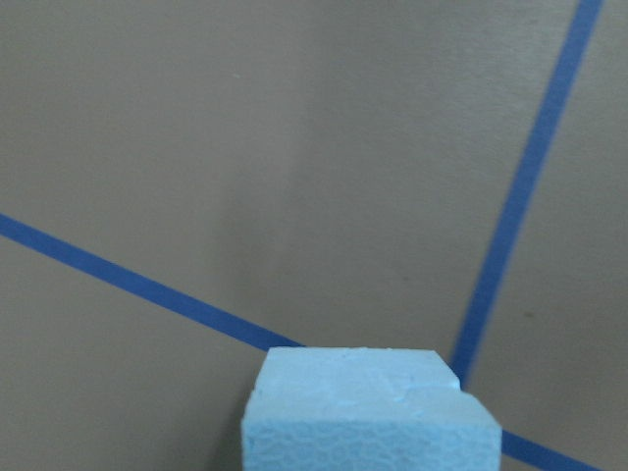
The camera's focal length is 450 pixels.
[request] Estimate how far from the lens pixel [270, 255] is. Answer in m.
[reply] ~0.213m
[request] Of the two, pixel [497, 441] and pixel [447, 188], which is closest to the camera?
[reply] pixel [497, 441]
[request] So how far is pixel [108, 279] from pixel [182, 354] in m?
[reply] ~0.052m
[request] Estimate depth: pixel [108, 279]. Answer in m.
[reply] ~0.221m
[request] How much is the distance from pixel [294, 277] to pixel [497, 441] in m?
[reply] ~0.121m
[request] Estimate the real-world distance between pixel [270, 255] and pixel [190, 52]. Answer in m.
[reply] ~0.108m
